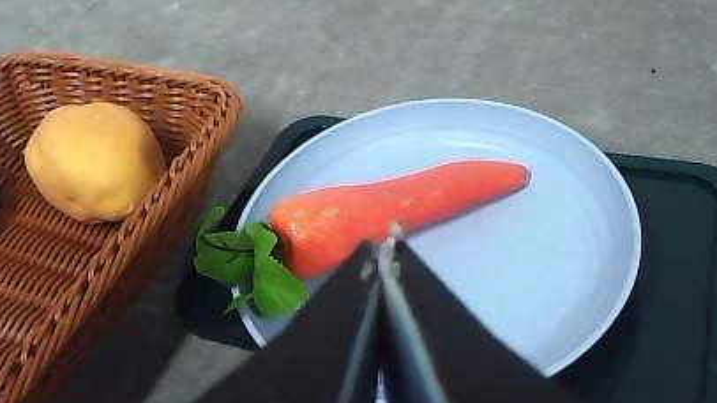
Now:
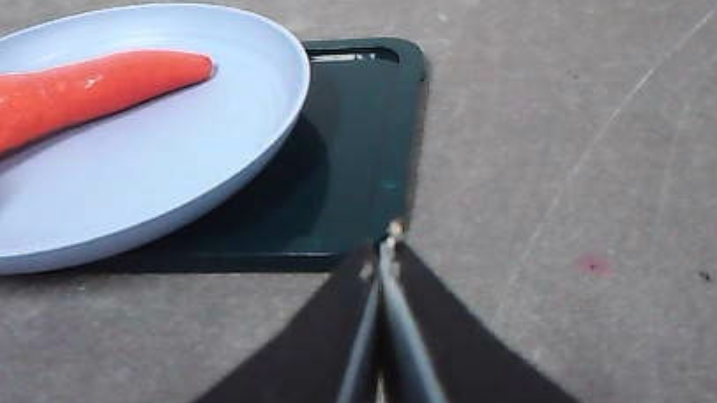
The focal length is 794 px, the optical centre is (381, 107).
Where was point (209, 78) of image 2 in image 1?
[524, 186]
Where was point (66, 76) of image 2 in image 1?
[407, 189]
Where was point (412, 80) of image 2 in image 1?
out of view
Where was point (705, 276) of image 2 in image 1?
out of view
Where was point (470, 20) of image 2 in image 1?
out of view
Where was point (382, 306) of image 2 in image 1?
on the gripper
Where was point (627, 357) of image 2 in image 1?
out of view
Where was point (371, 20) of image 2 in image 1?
[680, 126]
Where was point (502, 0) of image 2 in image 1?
out of view
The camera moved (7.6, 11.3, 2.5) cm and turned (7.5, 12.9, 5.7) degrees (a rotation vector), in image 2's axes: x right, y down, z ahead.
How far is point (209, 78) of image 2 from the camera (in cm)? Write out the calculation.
Same point in image 1: (524, 186)
Lens distortion: small
With the camera's turn undone = (524, 186) rotated by (-7.5, -12.9, -5.7) degrees = (357, 285)
Shift in y = 285 - 78 = 207 px
Pixels from centre = 285 - 107 = 178 px
Depth = (focal length · move down - pixels from centre · move ahead) / shift = (794 · 11.3 - 178 · 2.5) / 207 = (8972.2 - 445) / 207 = 8527.2 / 207 = 41.2 cm
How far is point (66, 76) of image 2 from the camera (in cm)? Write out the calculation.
Same point in image 1: (407, 189)
Lens distortion: small
With the camera's turn undone = (407, 189) rotated by (-7.5, -12.9, -5.7) degrees = (239, 305)
Shift in y = 305 - 76 = 229 px
Pixels from centre = 305 - 107 = 198 px
Depth = (focal length · move down - pixels from centre · move ahead) / shift = (794 · 11.3 - 198 · 2.5) / 229 = (8972.2 - 495) / 229 = 8477.2 / 229 = 37.0 cm
